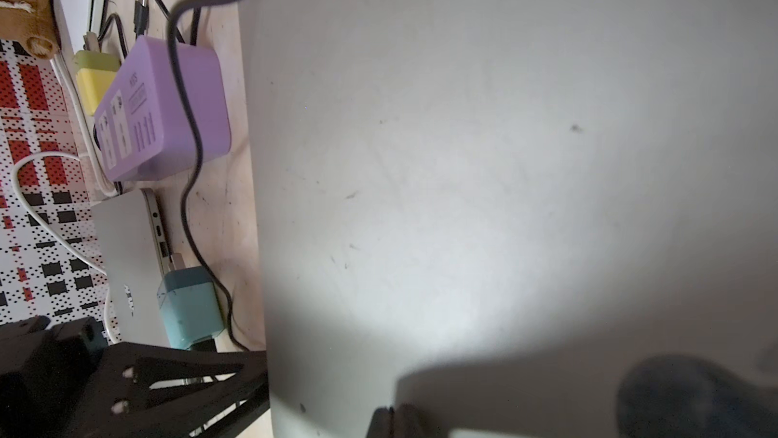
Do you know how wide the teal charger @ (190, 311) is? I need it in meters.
0.038
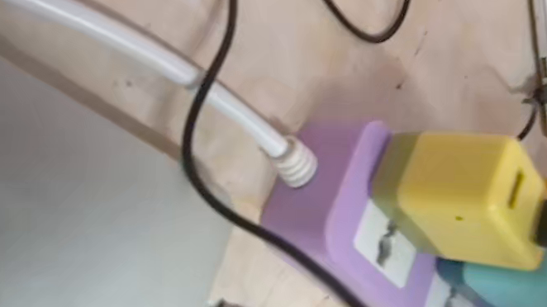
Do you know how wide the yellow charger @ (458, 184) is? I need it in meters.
0.052
